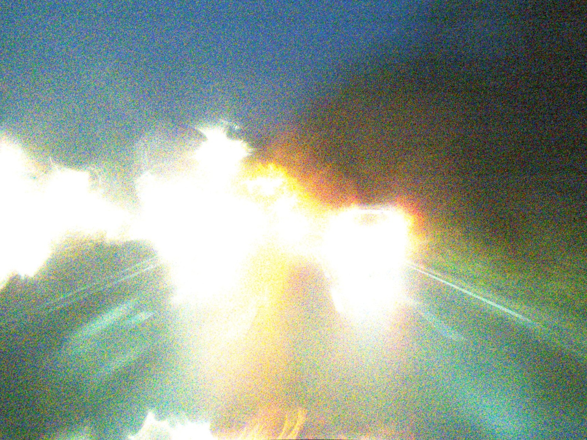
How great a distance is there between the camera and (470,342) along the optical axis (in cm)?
781

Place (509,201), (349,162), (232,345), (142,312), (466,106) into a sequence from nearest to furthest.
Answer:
(232,345), (142,312), (349,162), (509,201), (466,106)

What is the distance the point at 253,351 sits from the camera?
7169mm

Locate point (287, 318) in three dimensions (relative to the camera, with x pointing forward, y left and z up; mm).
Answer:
(9509, 93, -1496)

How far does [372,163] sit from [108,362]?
10.9m

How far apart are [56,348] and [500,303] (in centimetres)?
791

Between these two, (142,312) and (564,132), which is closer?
(142,312)

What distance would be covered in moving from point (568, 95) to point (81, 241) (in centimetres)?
2638

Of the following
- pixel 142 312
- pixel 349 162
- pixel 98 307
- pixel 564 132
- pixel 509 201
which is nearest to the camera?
pixel 142 312

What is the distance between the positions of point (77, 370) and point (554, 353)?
5.41 m

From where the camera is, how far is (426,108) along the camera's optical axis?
37.4 metres

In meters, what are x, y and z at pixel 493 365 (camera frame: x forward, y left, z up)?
(6.45, -2.20, -1.52)

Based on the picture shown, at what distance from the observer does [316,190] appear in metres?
16.2

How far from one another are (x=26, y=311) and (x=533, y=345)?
7.96 metres

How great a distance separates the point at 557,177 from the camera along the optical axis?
20369mm

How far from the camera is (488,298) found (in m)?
12.0

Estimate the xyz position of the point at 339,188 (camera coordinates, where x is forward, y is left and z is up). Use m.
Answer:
(16.23, -1.28, 0.82)

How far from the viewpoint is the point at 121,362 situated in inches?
262

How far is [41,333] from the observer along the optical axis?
26.6ft

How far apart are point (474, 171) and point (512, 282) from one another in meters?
19.8

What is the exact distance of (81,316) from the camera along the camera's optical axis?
966 centimetres

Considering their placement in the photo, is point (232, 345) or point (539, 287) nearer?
point (232, 345)

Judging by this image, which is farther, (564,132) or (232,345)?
(564,132)
